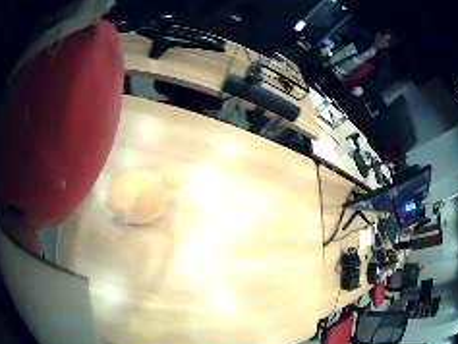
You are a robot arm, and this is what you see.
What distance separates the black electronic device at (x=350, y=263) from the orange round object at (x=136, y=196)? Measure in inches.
Approximately 33.7in.
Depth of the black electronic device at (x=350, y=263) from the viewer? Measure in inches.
Approximately 21.4in.
